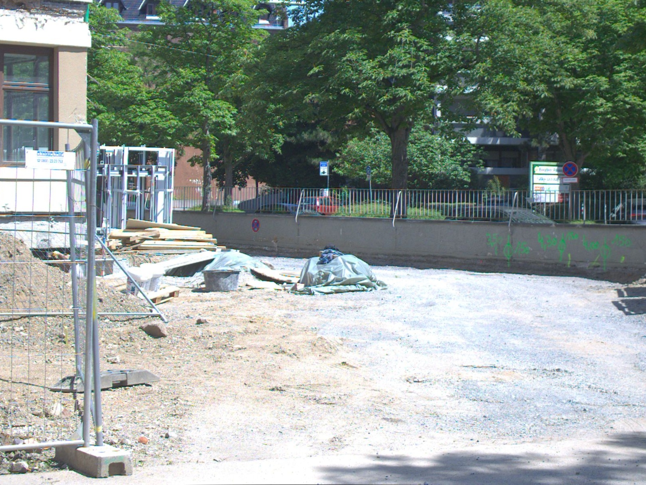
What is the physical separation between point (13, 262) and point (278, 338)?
11.6 ft

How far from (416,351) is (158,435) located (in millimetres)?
6653

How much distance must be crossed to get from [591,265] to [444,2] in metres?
13.0

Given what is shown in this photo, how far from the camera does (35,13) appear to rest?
2869 centimetres

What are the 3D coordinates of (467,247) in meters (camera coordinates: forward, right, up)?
(33.45, 3.49, -0.12)

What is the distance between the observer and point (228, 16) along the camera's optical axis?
4911 centimetres

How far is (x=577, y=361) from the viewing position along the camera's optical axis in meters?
14.6

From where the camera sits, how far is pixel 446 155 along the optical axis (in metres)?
71.3

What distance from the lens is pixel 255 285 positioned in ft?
79.4

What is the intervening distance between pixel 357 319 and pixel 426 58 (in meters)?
19.7

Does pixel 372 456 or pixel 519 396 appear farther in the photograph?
pixel 519 396

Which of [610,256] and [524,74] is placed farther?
[524,74]

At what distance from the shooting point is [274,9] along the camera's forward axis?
159 ft

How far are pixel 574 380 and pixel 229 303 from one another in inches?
332

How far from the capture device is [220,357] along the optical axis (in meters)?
14.0

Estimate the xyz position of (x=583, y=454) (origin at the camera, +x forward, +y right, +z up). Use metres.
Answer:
(8.97, 1.68, -1.36)

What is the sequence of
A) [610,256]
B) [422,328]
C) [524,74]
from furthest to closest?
1. [524,74]
2. [610,256]
3. [422,328]

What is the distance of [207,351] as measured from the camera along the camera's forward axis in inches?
574

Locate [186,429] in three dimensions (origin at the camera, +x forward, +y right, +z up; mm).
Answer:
(9623, -949, -1294)

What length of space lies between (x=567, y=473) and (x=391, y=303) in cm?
1325

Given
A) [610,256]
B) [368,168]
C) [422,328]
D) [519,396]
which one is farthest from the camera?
[368,168]

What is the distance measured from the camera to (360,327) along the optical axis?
1801 centimetres

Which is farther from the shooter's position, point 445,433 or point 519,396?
point 519,396
